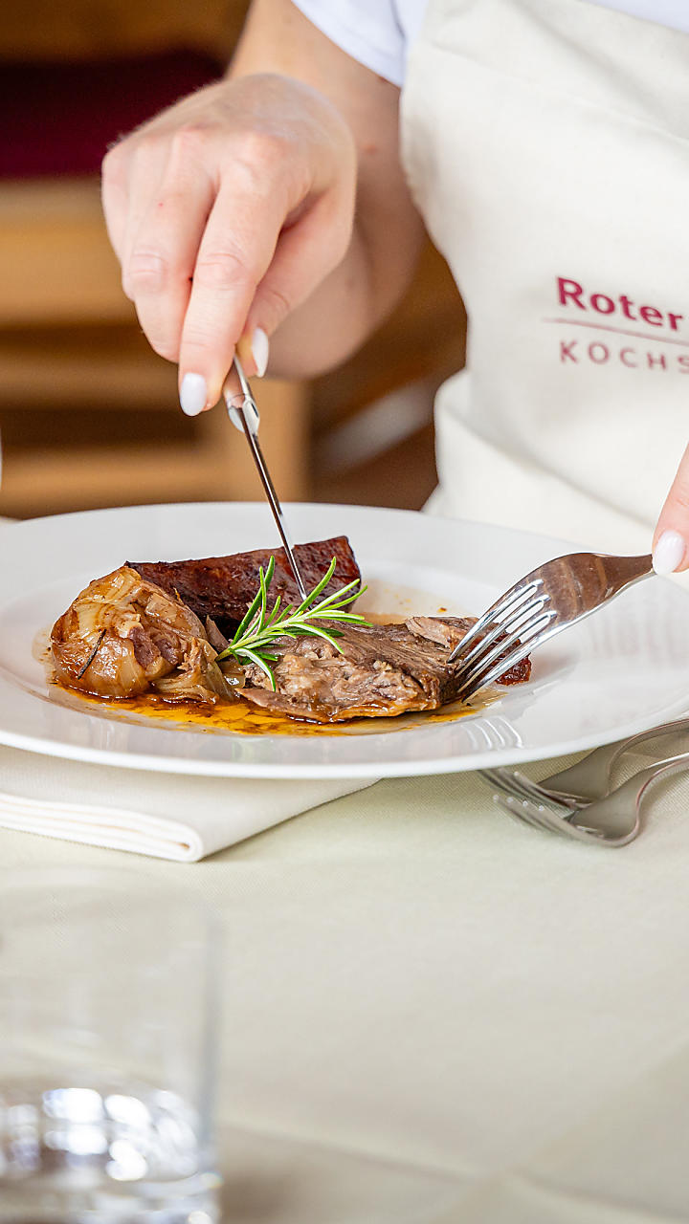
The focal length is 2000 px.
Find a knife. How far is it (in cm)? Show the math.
Location: (252, 435)
Edges: (234, 359), (303, 599)
Apparent size = √((303 - 234)² + (599 - 359)²) = 250 px
True size ≈ 9.0 cm
Depth = focal length · true size / apparent size = 2000 · 9.0 / 250 = 72.0 cm
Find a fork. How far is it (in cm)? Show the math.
Location: (541, 611)
Edges: (455, 672), (649, 555)
Apparent size = √((649 - 455)² + (672 - 555)²) = 227 px
True size ≈ 7.2 cm
Depth = focal length · true size / apparent size = 2000 · 7.2 / 227 = 63.4 cm
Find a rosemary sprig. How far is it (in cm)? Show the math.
Location: (289, 620)
Edges: (217, 656), (365, 586)
Apparent size = √((365 - 217)² + (656 - 586)²) = 164 px
True size ≈ 5.4 cm
Depth = focal length · true size / apparent size = 2000 · 5.4 / 164 = 65.9 cm
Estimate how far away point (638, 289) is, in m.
0.82
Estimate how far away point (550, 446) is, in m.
0.89
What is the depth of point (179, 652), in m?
0.65
